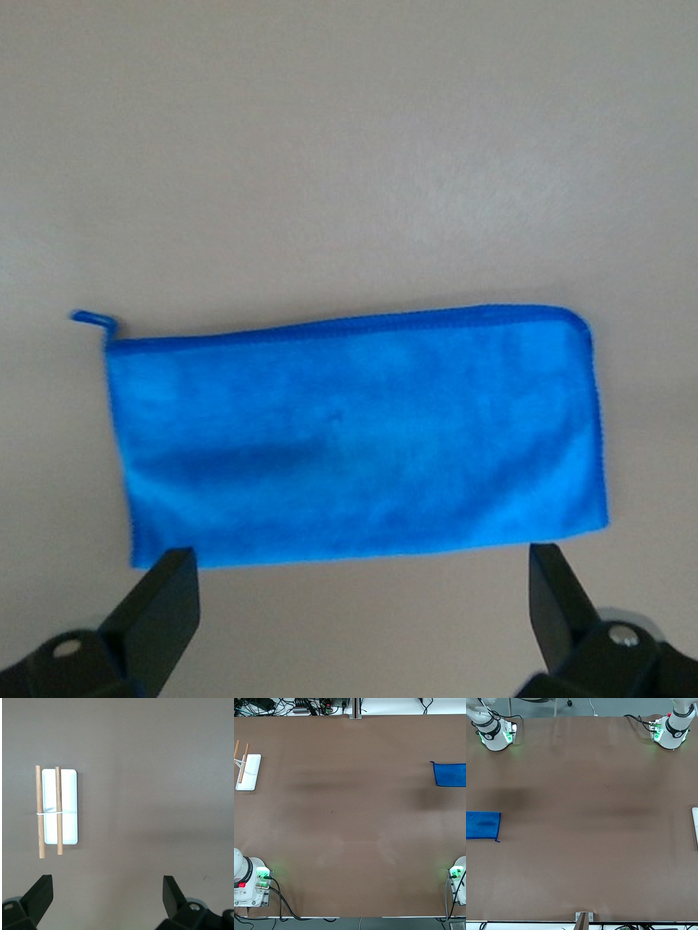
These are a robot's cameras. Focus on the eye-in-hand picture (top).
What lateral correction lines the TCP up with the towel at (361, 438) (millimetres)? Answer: 11 millimetres to the left
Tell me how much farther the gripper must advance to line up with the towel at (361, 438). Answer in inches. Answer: 6.9 inches
